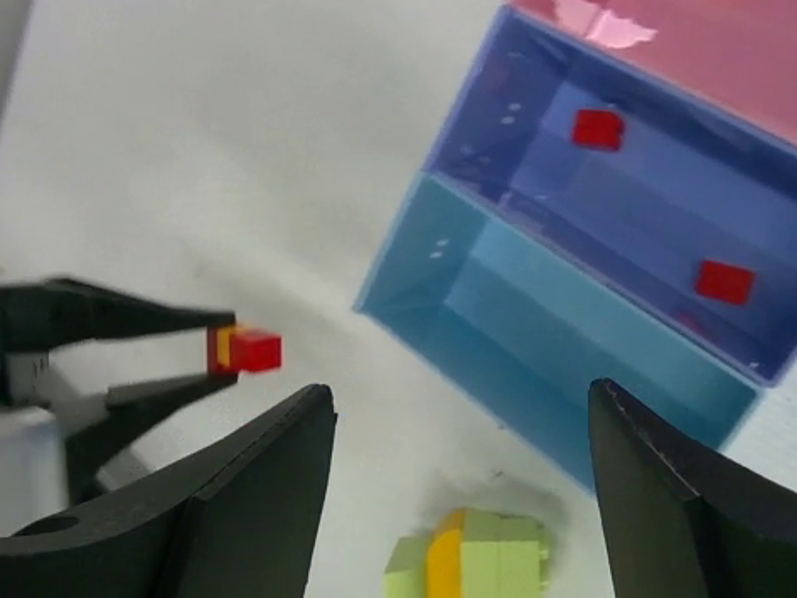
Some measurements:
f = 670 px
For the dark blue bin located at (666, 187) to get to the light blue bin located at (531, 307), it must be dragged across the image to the left.
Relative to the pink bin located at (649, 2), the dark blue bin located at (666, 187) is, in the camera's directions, 1 centimetre to the right, 9 centimetres down and 0 centimetres forward.
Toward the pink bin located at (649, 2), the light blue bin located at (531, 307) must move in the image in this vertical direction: up.
